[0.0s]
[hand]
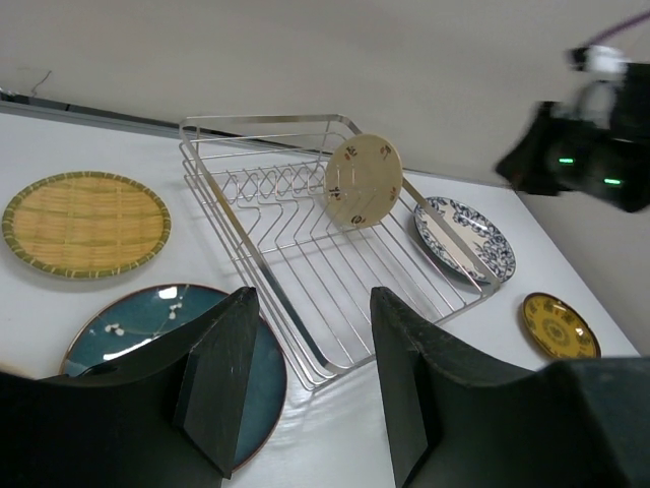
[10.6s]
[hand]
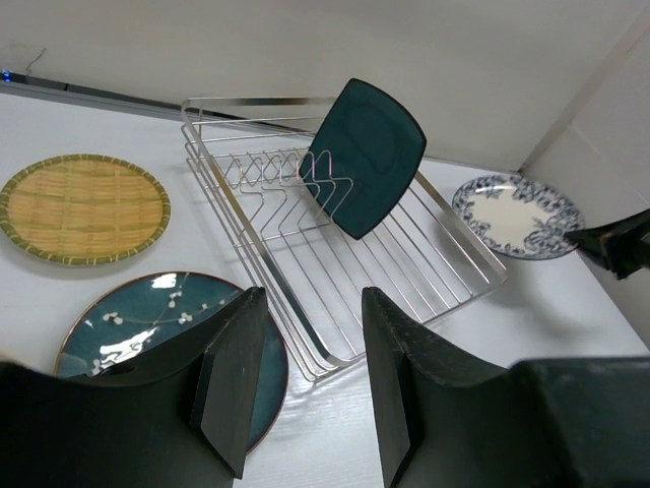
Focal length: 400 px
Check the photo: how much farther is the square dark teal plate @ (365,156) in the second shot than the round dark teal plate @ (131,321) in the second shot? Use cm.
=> about 14 cm
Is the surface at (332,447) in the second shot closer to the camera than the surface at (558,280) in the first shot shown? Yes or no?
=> yes
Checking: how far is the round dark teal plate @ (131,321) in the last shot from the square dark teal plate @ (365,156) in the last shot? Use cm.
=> about 35 cm
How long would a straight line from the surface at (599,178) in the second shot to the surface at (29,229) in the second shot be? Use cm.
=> about 103 cm
